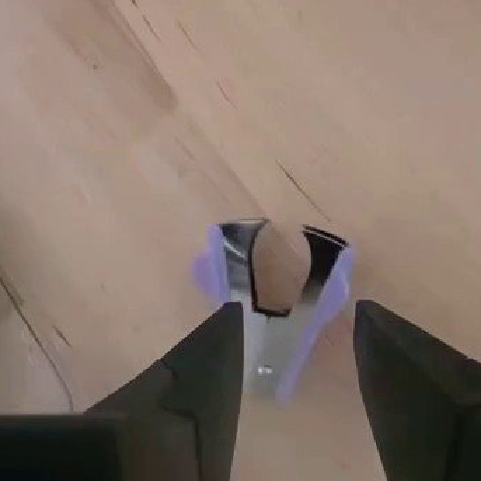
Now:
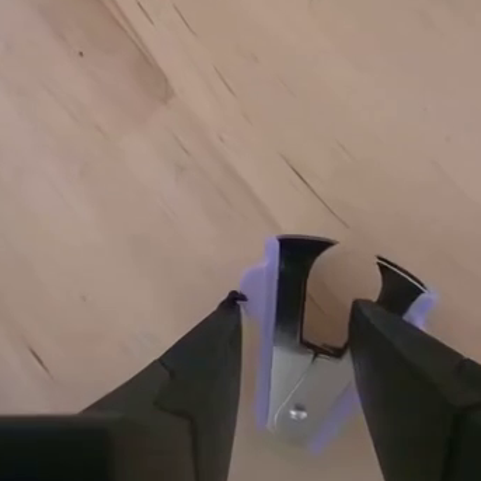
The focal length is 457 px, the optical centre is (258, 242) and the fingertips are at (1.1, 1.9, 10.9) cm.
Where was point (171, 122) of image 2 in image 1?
[176, 130]
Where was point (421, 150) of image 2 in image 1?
[395, 152]
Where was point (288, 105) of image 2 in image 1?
[278, 113]
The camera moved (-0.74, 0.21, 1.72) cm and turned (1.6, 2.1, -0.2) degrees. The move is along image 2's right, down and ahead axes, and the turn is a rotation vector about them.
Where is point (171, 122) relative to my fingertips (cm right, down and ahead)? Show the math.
In image 1: (176, 130)
Lens distortion: small
Corrected for the turn = (176, 130) rotated by (-1.6, -2.1, 0.2) degrees = (160, 142)
Parallax in y = 142 - 122 = 20 px
Pixels from centre = 142 - 242 = -100 px
Depth = (focal length × move down - pixels from centre × move ahead) / parallax = (457 × 0.21 - (-100) × 1.72) / 20 = (95.97 - (-172)) / 20 = 267.97 / 20 = 13.4 cm
Right of the camera = (x - centre x) × depth / focal length = (171 - 258) × 13.4 / 457 = -2.6 cm
Down from the camera = (y - centre y) × depth / focal length = (122 - 242) × 13.4 / 457 = -3.5 cm
Offset = (right, down, depth) - fingertips = (-2.6, -3.5, 13.4) - (1.1, 1.9, 10.9) = (-3.7, -5.4, 2.5) cm
Between the fingers? no
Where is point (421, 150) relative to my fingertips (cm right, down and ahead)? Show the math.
In image 1: (395, 152)
Lens distortion: small
Corrected for the turn = (395, 152) rotated by (-1.6, -2.1, 0.2) degrees = (377, 166)
Parallax in x = 377 - 421 = -44 px
Pixels from centre = 377 - 258 = 119 px
Depth = (focal length × move right - pixels from centre × move ahead) / parallax = (457 × (-0.74) - 119 × 1.72) / (-44) = (-338.18 - 204.68) / (-44) = -542.86 / (-44) = 12.3 cm
Right of the camera = (x - centre x) × depth / focal length = (421 - 258) × 12.3 / 457 = 4.4 cm
Down from the camera = (y - centre y) × depth / focal length = (150 - 242) × 12.3 / 457 = -2.5 cm
Offset = (right, down, depth) - fingertips = (4.4, -2.5, 12.3) - (1.1, 1.9, 10.9) = (3.3, -4.4, 1.4) cm
Between the fingers? no
